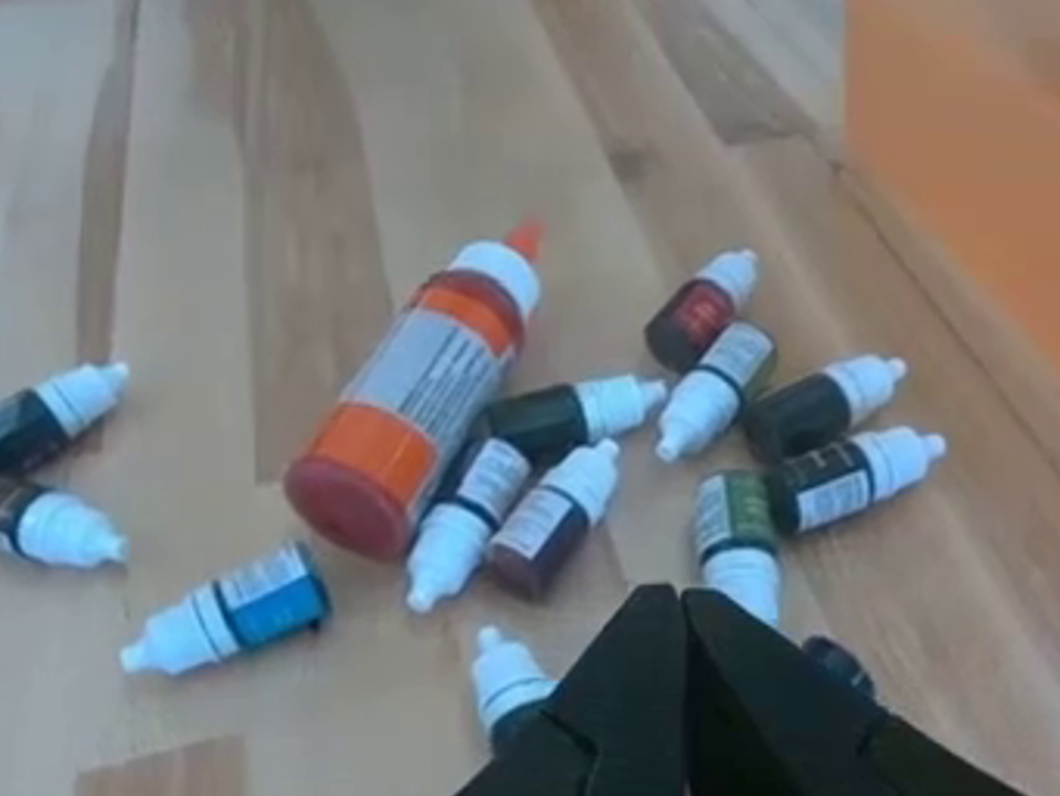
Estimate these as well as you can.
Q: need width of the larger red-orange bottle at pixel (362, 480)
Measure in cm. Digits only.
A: 3.0
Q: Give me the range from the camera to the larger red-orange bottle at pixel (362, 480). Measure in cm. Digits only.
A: 24.1
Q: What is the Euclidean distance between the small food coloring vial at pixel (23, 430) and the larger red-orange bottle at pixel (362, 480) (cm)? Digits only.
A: 10.9
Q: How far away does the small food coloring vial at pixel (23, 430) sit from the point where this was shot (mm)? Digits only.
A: 278
